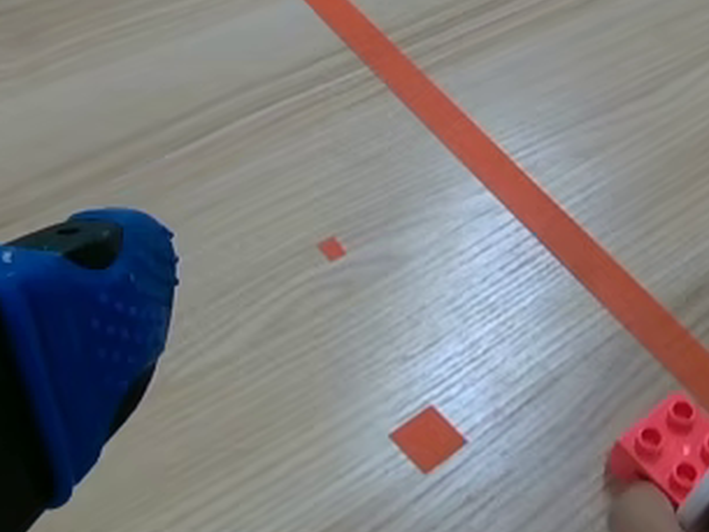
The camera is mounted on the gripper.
Q: Point to a red brick.
A: (670, 447)
